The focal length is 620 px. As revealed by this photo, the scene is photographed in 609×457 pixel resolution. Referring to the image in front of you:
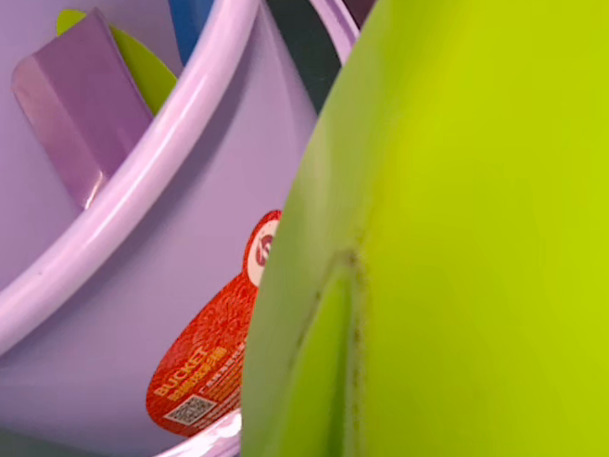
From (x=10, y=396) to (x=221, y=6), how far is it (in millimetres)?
109

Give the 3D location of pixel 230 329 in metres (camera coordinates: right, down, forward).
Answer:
(-0.022, 0.029, 0.183)

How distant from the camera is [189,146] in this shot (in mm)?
148

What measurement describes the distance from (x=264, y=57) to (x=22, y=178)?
0.15 metres

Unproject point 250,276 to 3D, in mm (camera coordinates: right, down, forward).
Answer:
(-16, 14, 181)

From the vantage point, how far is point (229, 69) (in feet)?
0.50

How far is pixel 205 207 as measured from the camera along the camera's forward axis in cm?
16.2

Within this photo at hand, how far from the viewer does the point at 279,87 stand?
0.599 feet

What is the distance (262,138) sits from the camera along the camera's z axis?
17.5cm

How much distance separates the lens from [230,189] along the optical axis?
16.6 cm

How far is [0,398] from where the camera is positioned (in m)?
0.16

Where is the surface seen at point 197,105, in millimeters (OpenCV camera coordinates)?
(-25, -26, 148)

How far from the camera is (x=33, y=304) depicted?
14.0cm

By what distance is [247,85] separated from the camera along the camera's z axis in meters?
0.17
